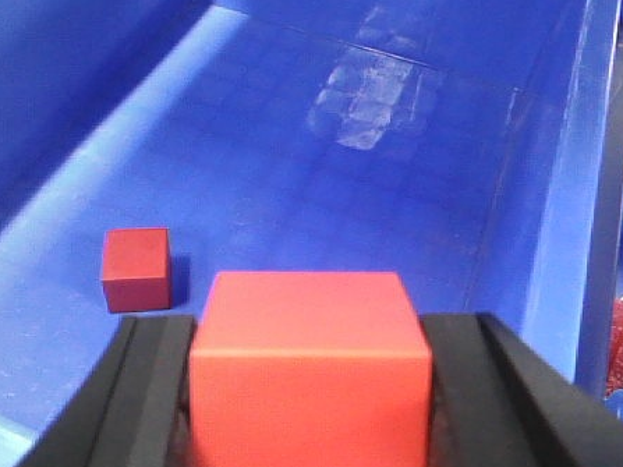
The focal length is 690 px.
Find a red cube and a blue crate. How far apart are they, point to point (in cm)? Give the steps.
Red cube: pixel (134, 253), depth: about 39.2 cm
Blue crate: pixel (321, 66), depth: about 58.7 cm
Offset across the image: about 17.7 cm
Depth offset = 58.7 - 39.2 = 19.5 cm
Total distance = sqrt(offset across the image^2 + depth offset^2) = sqrt(17.7^2 + 19.5^2) = 26.3 cm
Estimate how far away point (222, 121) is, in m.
0.530
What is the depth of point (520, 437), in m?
0.082
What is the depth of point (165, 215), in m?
0.462
